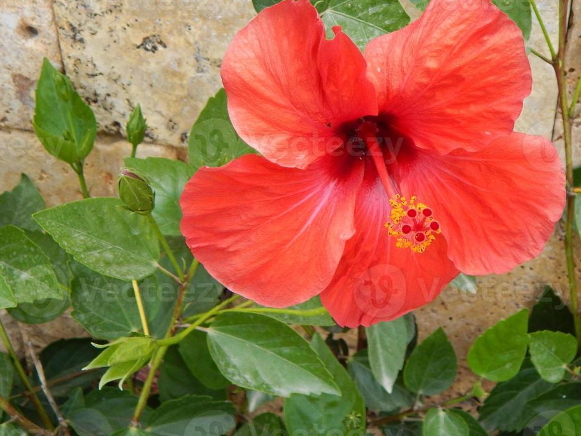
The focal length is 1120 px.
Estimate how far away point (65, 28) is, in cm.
45.7
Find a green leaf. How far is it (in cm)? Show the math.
Pixel: (267, 357)
Endpoints: (207, 328), (338, 390)
Span in pixels = sqrt((338 - 207)^2 + (390 - 328)^2) = 145 px
True span ≈ 5.0 cm
Distance from the camera = focal length * true span / span in pixels = 1120 * 5.0 / 145 = 38.6 cm
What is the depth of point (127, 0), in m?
0.446
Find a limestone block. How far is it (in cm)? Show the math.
Pixel: (188, 16)
Endpoints: (55, 12), (554, 29)
Span in pixels = sqrt((554 - 55)^2 + (29 - 12)^2) = 499 px
True span ≈ 19.8 cm
Distance from the camera = focal length * true span / span in pixels = 1120 * 19.8 / 499 = 44.4 cm
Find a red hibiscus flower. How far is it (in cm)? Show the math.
Pixel: (374, 164)
Endpoints: (181, 224), (517, 113)
Span in pixels = sqrt((517 - 181)^2 + (224 - 113)^2) = 354 px
True span ≈ 10.9 cm
Distance from the camera = focal length * true span / span in pixels = 1120 * 10.9 / 354 = 34.5 cm
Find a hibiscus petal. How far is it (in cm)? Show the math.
Pixel: (271, 224)
Endpoints: (185, 232), (353, 217)
Span in pixels = sqrt((353 - 185)^2 + (232 - 217)^2) = 169 px
True span ≈ 5.3 cm
Distance from the camera = focal length * true span / span in pixels = 1120 * 5.3 / 169 = 35.1 cm
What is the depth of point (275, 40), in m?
0.326
